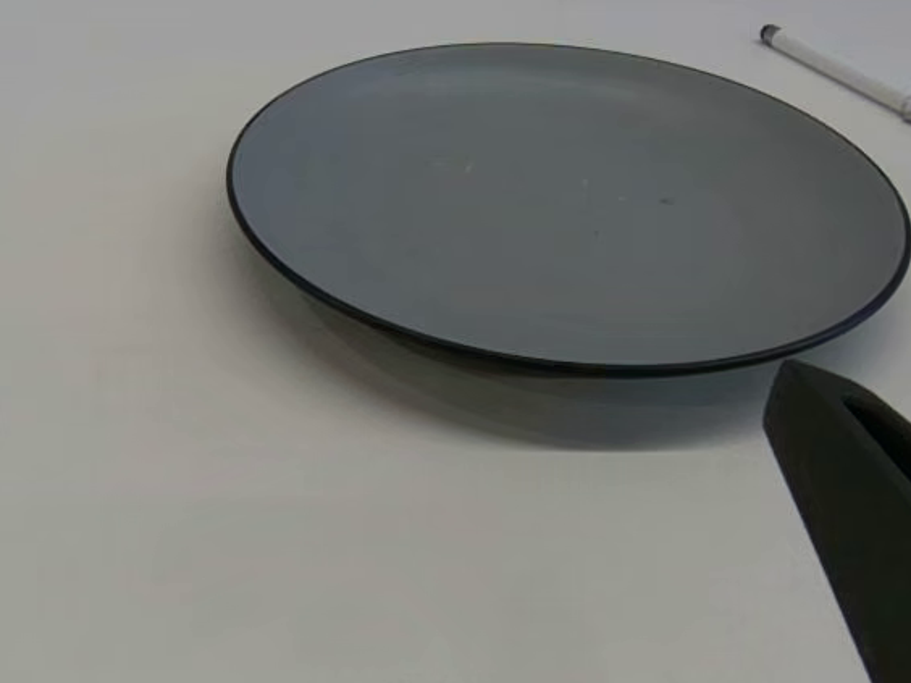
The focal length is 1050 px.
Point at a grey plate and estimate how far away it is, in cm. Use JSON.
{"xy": [558, 204], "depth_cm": 37.4}
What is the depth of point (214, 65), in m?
0.490
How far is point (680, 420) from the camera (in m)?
0.296
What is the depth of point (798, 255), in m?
0.338
